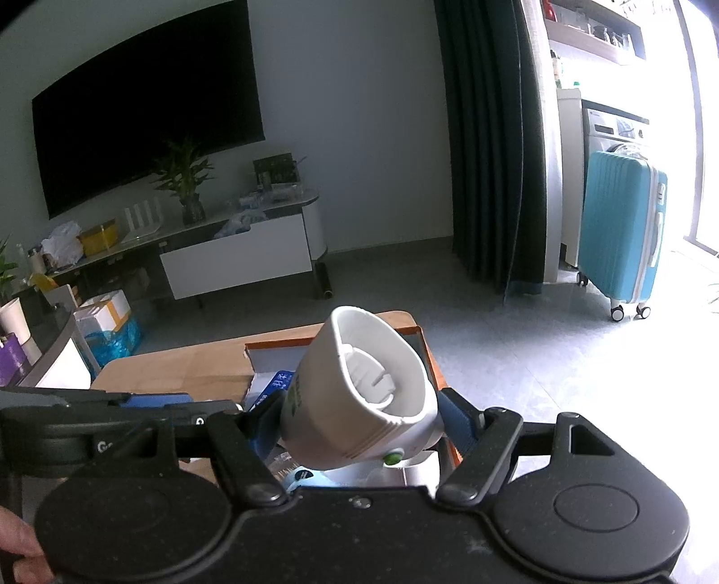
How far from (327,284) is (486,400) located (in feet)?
3.02

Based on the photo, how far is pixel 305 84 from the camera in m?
1.25

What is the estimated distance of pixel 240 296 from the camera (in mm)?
1571

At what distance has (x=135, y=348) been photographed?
1.24m

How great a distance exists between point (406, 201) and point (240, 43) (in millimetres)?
1156

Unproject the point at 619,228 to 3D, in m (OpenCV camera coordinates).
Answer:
(0.918, -0.307, 0.901)

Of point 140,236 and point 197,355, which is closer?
point 197,355

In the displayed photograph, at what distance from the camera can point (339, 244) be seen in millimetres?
1692

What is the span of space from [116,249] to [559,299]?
6.506 feet

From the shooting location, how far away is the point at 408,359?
12.1cm

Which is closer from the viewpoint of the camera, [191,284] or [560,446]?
[560,446]

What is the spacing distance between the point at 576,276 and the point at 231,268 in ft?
5.05

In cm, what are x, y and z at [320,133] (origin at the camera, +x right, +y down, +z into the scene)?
(-19.3, -84.0, 138.4)

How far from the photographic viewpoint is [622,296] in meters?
0.97

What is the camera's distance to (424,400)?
0.11m

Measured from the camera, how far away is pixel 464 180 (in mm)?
1367

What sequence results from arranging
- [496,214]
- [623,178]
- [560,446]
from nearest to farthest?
[560,446]
[623,178]
[496,214]

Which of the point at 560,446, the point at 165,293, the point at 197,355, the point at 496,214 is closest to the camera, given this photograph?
the point at 560,446

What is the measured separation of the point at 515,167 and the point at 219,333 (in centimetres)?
129.9

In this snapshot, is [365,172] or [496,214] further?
[365,172]

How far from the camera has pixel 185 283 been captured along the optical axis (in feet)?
4.02

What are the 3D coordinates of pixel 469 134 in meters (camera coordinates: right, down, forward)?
(0.432, -0.723, 1.154)

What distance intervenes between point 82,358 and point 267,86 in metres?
1.34
